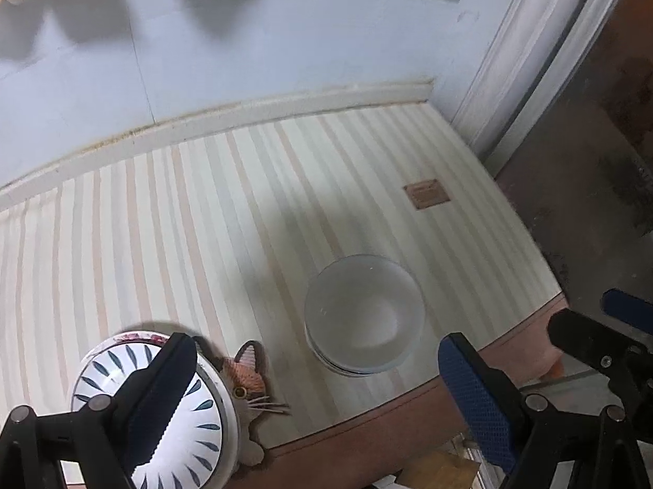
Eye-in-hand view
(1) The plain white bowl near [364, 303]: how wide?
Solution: Something like 11 cm.
